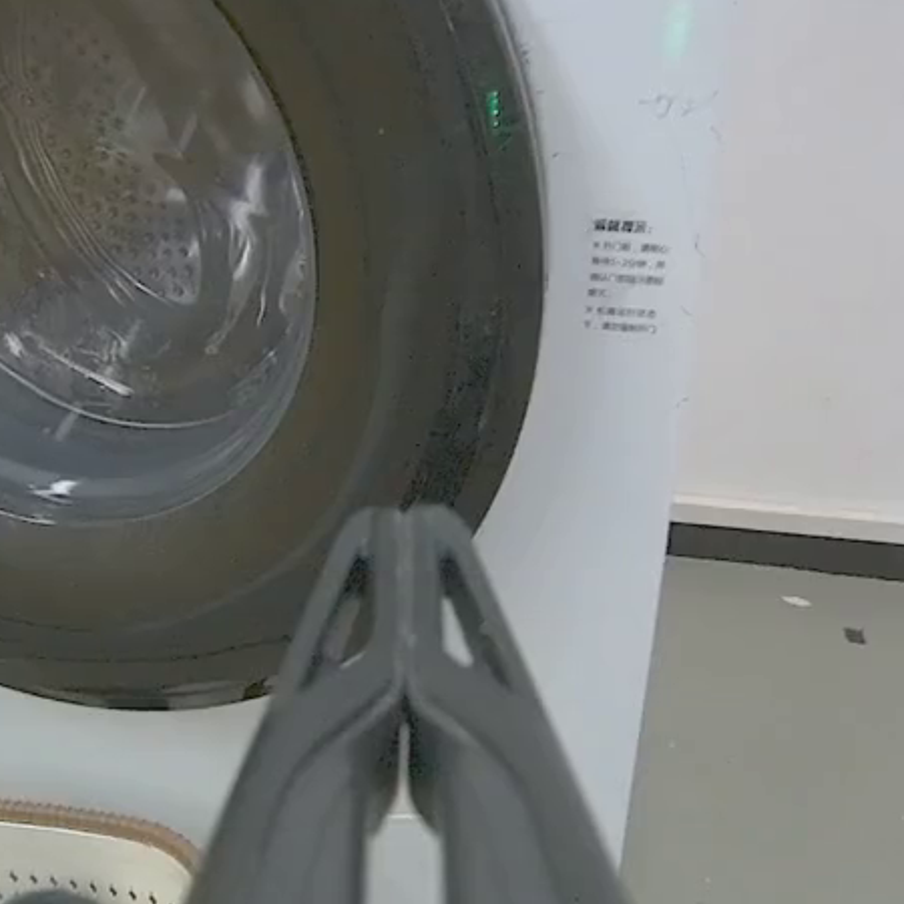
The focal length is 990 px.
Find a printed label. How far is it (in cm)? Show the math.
Position in the image: (625, 256)
Opposite edges: (620, 335), (631, 219)
Size in pixels = sqrt((631 - 620)**2 + (335 - 219)**2) = 117 px
True size ~ 4.7 cm
Depth = focal length * true size / size in pixels = 990 * 4.7 / 117 = 39.8 cm
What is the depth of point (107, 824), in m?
0.583
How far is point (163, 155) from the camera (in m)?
0.468
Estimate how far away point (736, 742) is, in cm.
85.0
